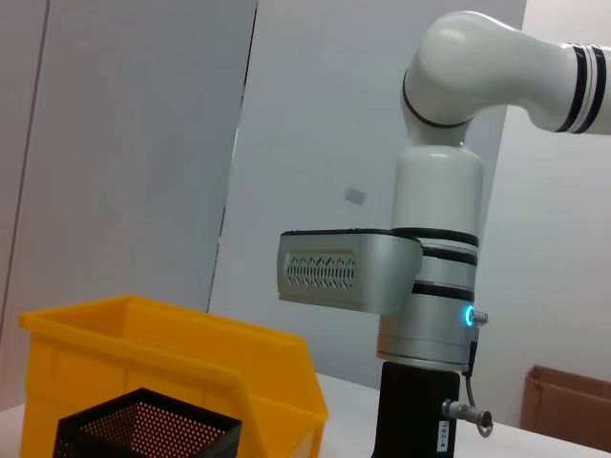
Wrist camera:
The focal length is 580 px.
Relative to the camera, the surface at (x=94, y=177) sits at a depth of 61.3 cm.
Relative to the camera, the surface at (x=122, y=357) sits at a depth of 41.5 cm.
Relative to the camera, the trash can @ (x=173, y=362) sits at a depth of 40.1 cm.
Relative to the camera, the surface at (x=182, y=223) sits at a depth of 80.0 cm.
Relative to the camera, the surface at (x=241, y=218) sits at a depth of 91.6 cm.
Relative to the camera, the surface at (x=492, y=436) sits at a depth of 69.8 cm.
